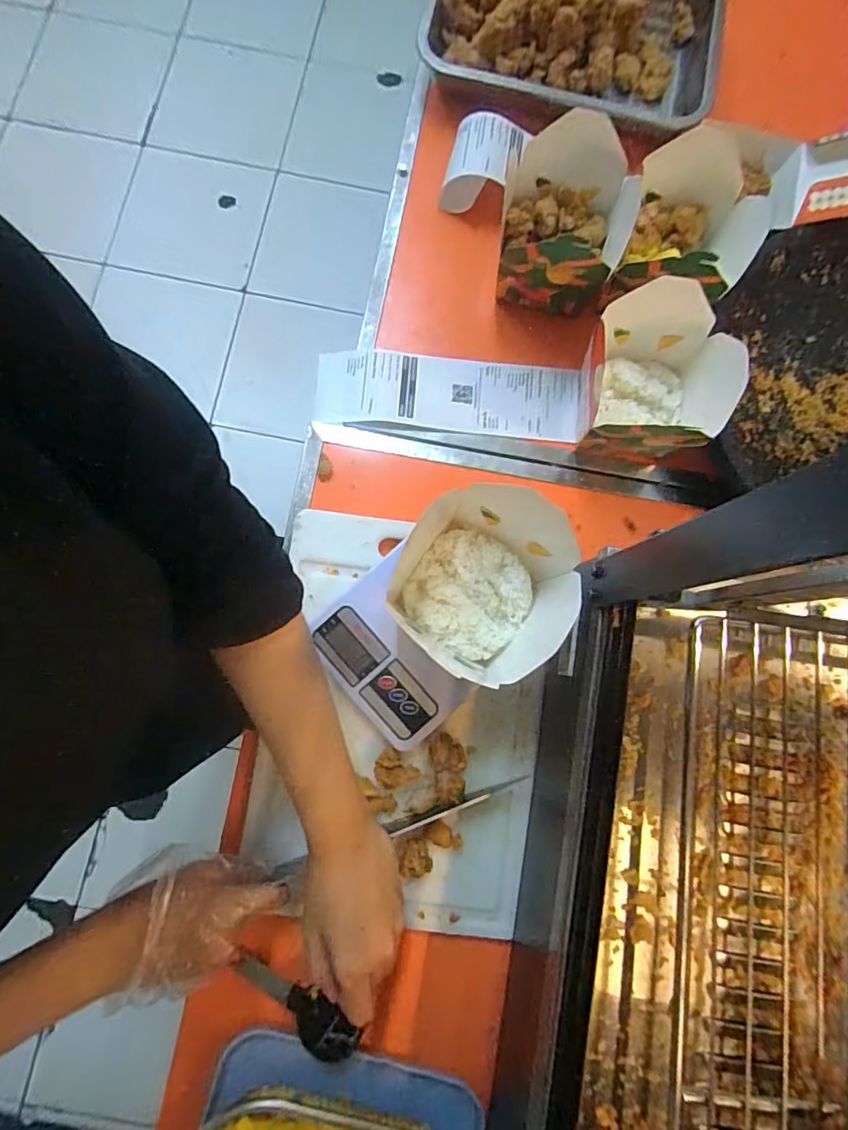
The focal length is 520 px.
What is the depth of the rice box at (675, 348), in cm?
47.9
